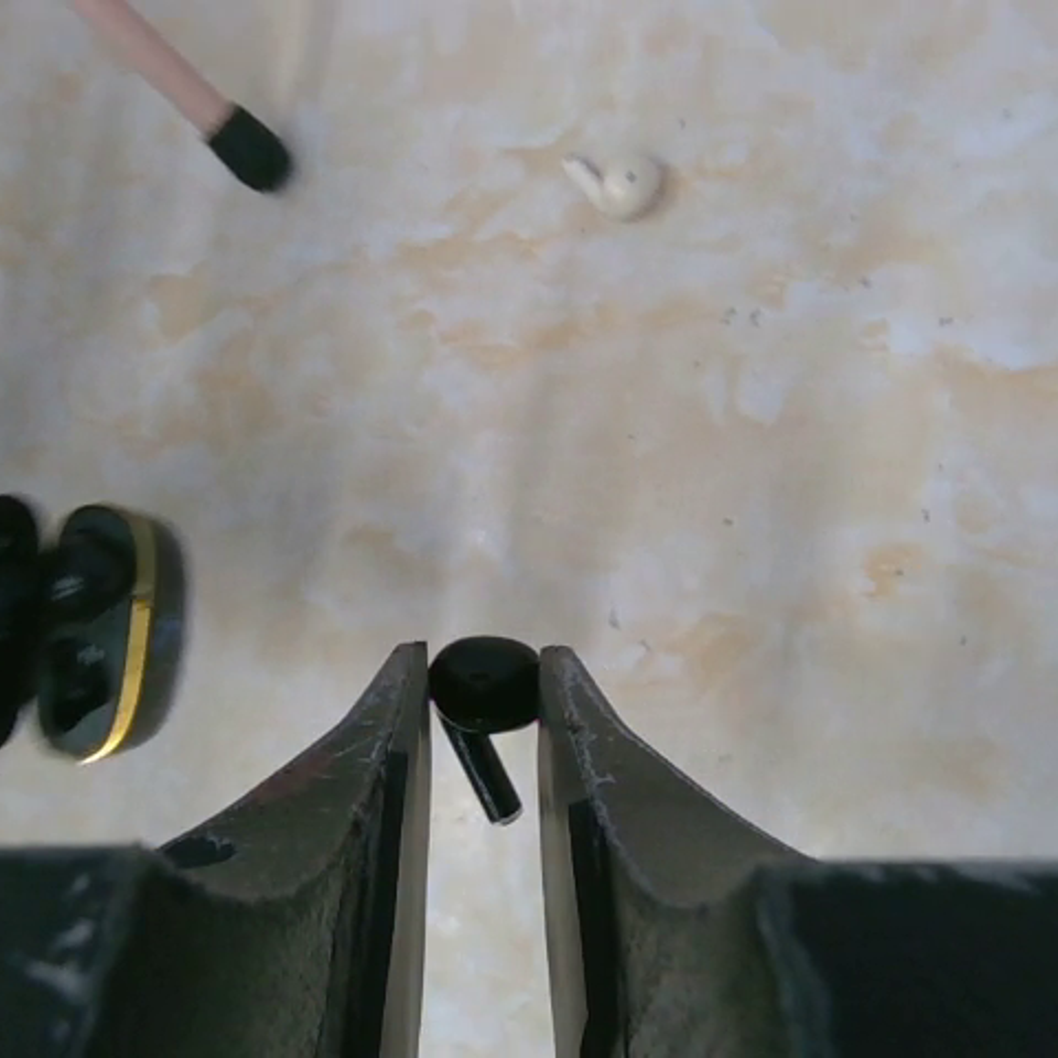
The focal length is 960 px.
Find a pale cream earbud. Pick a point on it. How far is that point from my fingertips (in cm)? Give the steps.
Where the fingertips would meet: pixel (490, 667), depth ~ 14.9 cm
Pale cream earbud: pixel (622, 181), depth ~ 26.2 cm
Forward = object depth - fingertip depth = 26.2 - 14.9 = 11.3 cm
Right of the fingertips ~ 3.3 cm
Down from the fingertips ~ -11.8 cm
Straight-line distance = sqrt(forward**2 + right**2 + down**2) = sqrt(11.3**2 + 3.3**2 + (-11.8)**2) = 16.7 cm
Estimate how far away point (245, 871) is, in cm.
6.7
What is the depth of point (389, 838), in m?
0.08
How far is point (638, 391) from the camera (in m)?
0.26
